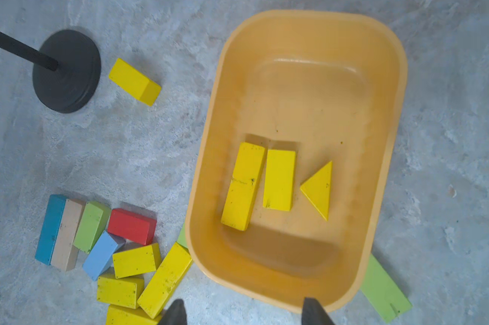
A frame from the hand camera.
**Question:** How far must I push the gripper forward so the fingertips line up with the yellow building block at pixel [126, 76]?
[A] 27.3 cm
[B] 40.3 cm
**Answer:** [A]

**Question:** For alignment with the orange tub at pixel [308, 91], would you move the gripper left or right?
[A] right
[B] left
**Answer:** [A]

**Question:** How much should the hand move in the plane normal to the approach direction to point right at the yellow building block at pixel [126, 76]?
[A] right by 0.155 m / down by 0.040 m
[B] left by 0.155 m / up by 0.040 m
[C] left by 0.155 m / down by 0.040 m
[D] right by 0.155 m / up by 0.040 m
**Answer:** [B]

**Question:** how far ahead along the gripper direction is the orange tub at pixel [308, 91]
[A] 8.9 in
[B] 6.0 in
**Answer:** [A]

